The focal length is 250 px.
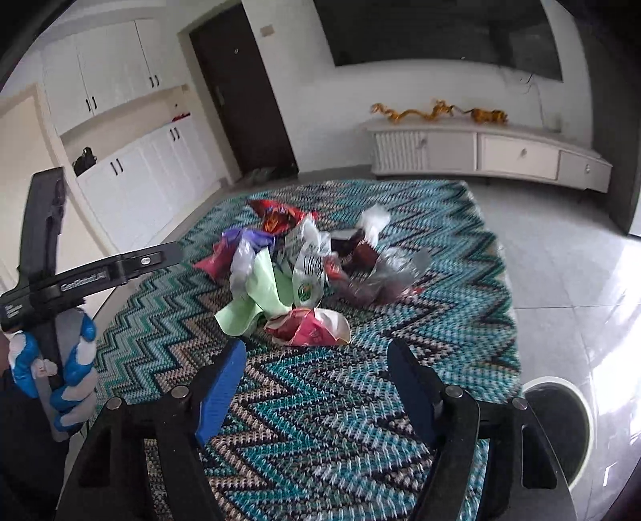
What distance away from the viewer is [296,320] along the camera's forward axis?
201 millimetres

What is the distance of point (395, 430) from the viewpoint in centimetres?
14.2

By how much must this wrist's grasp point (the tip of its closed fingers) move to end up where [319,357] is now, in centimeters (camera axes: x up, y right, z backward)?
(-3.1, 0.2, -7.6)

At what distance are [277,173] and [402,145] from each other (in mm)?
1241

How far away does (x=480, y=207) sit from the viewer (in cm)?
106.5

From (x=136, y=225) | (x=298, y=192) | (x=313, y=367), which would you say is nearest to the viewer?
(x=313, y=367)

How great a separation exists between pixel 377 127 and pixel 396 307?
1.292 meters

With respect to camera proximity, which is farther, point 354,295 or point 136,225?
point 136,225

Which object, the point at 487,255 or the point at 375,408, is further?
the point at 487,255

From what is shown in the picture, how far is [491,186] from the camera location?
118.3 cm

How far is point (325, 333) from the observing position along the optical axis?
19.9cm

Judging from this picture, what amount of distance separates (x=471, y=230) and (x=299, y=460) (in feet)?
0.988

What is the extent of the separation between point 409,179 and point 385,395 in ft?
4.753

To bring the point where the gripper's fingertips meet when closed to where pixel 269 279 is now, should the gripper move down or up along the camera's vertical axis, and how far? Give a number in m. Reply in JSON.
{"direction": "up", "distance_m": 0.036}

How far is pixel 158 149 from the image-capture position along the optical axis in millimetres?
1635

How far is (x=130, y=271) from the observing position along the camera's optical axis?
5.42 inches

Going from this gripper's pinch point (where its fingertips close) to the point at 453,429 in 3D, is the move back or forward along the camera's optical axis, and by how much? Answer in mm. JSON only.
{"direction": "back", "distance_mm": 75}

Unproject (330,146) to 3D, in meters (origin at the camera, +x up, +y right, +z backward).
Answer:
(0.929, 0.098, -1.554)

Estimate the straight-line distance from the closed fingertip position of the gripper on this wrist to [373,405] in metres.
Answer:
0.077

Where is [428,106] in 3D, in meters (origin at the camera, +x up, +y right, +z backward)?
(1.054, 0.684, -1.123)

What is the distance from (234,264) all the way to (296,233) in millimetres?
77

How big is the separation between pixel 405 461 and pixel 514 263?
99.9 centimetres

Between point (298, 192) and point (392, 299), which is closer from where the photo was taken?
point (392, 299)

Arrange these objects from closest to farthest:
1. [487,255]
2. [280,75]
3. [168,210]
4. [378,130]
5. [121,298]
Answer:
[487,255] < [378,130] < [280,75] < [121,298] < [168,210]

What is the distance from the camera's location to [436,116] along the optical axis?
3.616 feet

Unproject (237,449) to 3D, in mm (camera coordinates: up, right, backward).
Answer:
(-136, -63, -156)

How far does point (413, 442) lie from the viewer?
13.1 centimetres
